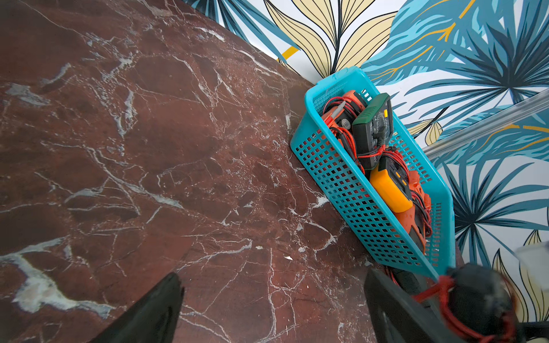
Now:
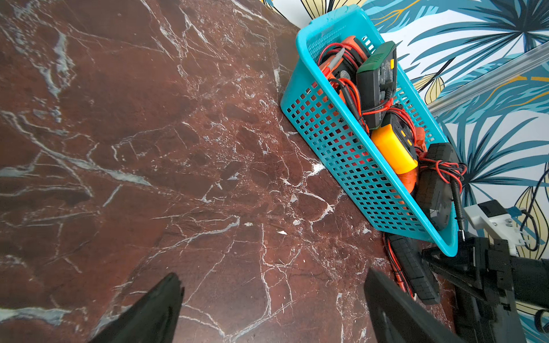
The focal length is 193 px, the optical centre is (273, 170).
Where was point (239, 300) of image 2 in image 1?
[247, 317]
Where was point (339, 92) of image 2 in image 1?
[338, 138]
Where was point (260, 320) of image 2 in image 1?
[265, 339]
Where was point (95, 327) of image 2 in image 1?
hidden
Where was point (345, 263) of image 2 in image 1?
[347, 294]
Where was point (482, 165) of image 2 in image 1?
[485, 206]
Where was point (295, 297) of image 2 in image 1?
[298, 321]
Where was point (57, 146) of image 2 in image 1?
[119, 174]
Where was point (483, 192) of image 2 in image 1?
[489, 233]
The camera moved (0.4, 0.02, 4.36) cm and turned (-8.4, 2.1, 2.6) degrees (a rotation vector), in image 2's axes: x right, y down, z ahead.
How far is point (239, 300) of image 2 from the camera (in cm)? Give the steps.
In image 1: (247, 317)
Lens distortion: small, but non-square pixels can throw off triangulation
Depth by eye ≈ 20.3 cm
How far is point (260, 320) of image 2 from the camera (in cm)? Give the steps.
In image 1: (265, 339)
Lens distortion: small, but non-square pixels can throw off triangulation
Depth by eye ≈ 20.9 cm
